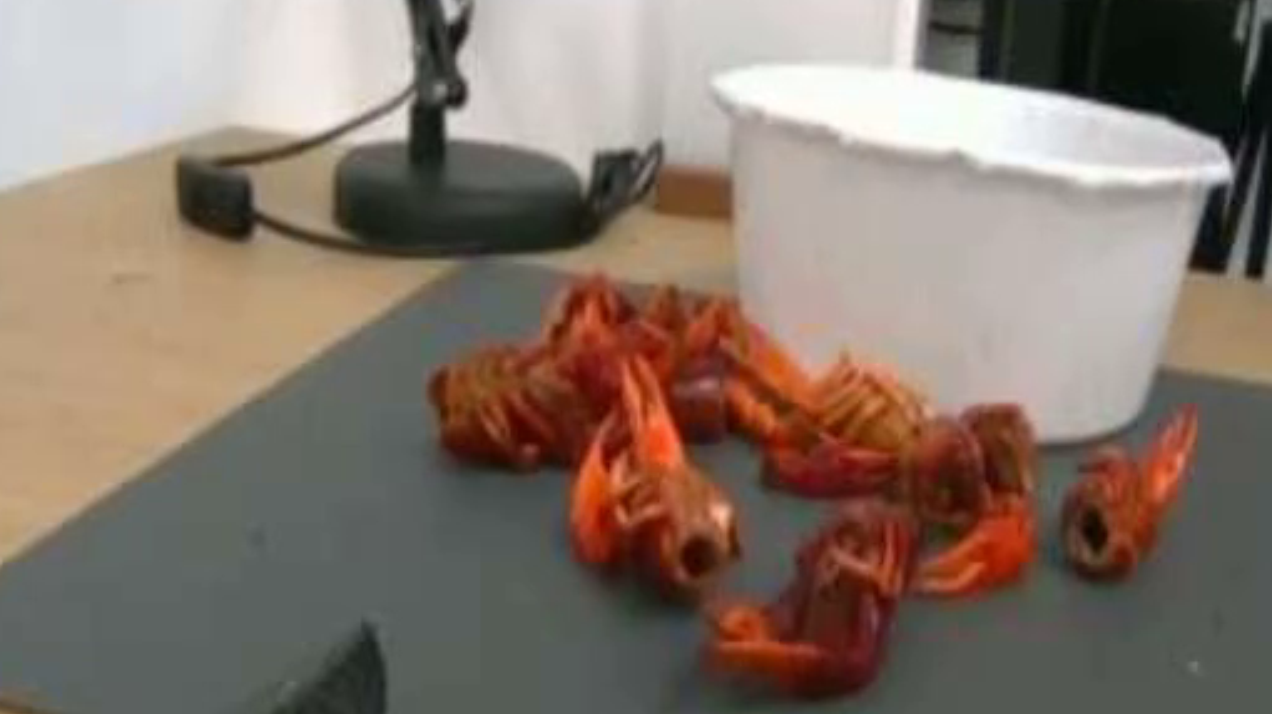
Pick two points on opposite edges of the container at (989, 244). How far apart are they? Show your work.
Physical size: about 18.7 cm
Opposite edges: (732, 164), (1176, 302)
Size in pixels = sqrt((1176 - 732)^2 + (302 - 164)^2) = 465 px
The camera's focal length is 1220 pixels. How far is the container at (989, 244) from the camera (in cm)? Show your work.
Depth = focal length * physical size / size in pixels = 1220 * 18.7 / 465 = 49.1 cm
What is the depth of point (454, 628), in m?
0.33
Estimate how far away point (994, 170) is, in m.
0.44
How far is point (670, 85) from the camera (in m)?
0.79
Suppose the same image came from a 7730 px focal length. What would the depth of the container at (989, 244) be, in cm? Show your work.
Depth = focal length * physical size / size in pixels = 7730 * 18.7 / 465 = 310.9 cm
